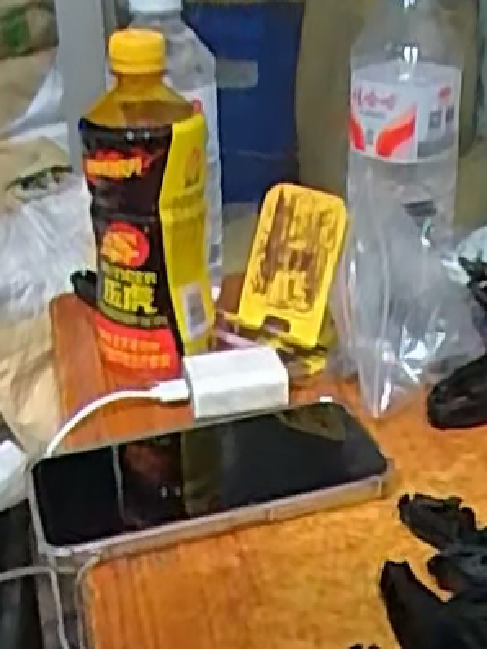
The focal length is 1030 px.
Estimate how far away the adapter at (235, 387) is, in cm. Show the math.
Opposite edges: (188, 390), (287, 373)
True size ≈ 5.6 cm
Size in pixels = √((287 - 188)² + (390 - 373)²) = 100 px
Distance = focal length · true size / size in pixels = 1030 · 5.6 / 100 = 57.7 cm
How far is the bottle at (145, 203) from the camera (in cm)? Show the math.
Opposite edges: (140, 27), (154, 380)
True size ≈ 20.1 cm
Size in pixels = √((154 - 140)² + (380 - 27)²) = 353 px
Distance = focal length · true size / size in pixels = 1030 · 20.1 / 353 = 58.6 cm
